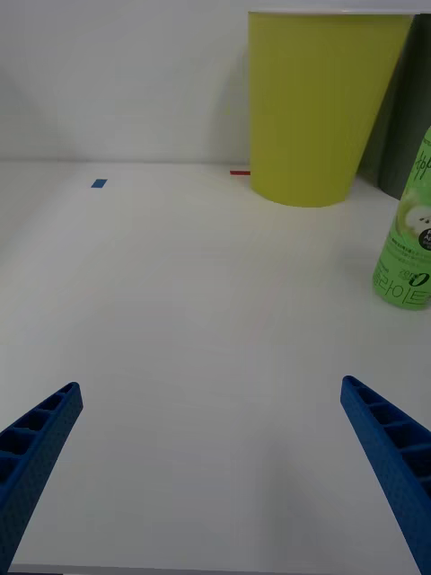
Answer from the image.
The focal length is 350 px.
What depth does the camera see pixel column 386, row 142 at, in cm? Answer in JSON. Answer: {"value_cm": 55.0}
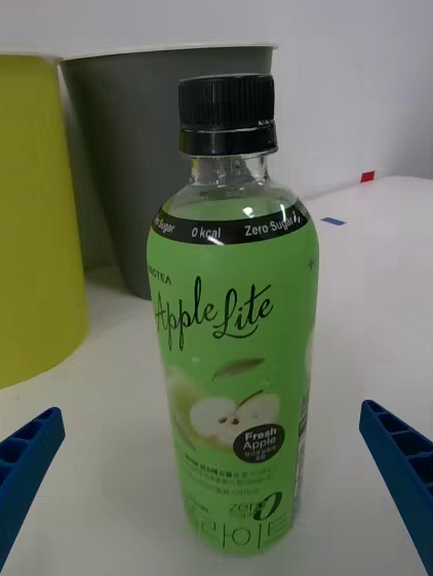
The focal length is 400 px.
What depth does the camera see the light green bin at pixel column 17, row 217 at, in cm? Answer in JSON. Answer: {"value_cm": 27.8}
